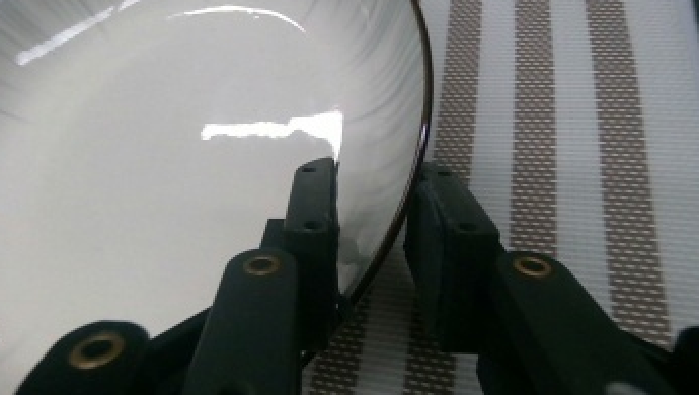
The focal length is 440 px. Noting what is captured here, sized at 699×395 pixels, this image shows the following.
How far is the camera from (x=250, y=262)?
2.71 inches

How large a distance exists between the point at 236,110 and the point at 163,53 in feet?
0.153

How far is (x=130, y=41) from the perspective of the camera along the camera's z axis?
17.1cm

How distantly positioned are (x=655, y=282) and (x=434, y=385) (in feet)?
0.185

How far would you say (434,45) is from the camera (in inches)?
6.03

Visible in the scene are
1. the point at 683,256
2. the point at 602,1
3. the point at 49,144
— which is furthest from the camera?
the point at 49,144

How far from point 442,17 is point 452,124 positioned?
4.9 cm

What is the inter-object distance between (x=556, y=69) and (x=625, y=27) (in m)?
0.027

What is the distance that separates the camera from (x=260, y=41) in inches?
6.13

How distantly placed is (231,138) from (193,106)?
2.5 cm

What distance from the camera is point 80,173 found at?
16.4 cm

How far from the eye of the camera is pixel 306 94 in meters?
0.139

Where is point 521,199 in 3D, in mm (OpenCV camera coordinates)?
(46, 1, 119)

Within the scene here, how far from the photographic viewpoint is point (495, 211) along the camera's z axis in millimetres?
119

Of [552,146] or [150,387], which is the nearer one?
[150,387]

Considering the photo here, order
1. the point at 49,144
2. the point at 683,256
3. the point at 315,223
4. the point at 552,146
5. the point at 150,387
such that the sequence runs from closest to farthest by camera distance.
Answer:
the point at 150,387, the point at 315,223, the point at 683,256, the point at 552,146, the point at 49,144

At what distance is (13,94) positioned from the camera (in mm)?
165

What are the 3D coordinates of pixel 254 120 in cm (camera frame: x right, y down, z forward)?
(-3.1, -2.5, 14.4)

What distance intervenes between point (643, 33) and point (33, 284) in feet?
0.691

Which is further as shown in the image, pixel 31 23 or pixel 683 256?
pixel 31 23

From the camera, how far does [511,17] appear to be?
0.497 feet

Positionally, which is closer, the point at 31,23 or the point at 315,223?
the point at 315,223

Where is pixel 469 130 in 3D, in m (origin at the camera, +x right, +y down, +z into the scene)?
(0.036, -0.020, 0.133)
